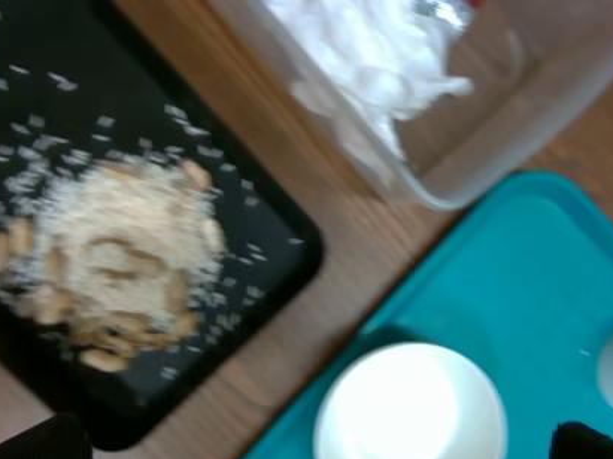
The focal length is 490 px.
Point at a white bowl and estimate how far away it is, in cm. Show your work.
Location: (410, 444)
Endpoints: (315, 438), (506, 438)
Size in pixels = 506 − 315 = 191 px
Physical size ≈ 12.1 cm
Distance = focal length × physical size ÷ size in pixels = 490 × 12.1 ÷ 191 = 31.0 cm
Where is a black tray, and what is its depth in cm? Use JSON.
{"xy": [69, 38], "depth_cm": 30.3}
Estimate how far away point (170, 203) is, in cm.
31.0
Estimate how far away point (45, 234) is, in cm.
30.3
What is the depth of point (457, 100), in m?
0.34
